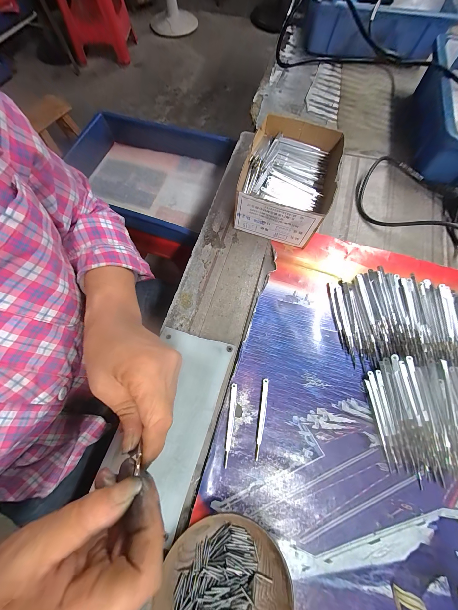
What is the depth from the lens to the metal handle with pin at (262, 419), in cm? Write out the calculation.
Edges: (266, 378), (256, 461)
Actual size across the view ≈ 9.7 cm
Size in pixels = √((266 - 256)² + (461 - 378)²) = 84 px
Focal length ≈ 220 px
Depth = focal length × actual size / size in pixels = 220 × 9.7 / 84 = 25.4 cm
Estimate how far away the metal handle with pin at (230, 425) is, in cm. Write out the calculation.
Edges: (234, 383), (226, 469)
Actual size across the view ≈ 9.8 cm
Size in pixels = √((234 - 226)² + (469 - 383)²) = 86 px
Depth = focal length × actual size / size in pixels = 220 × 9.8 / 86 = 25.1 cm
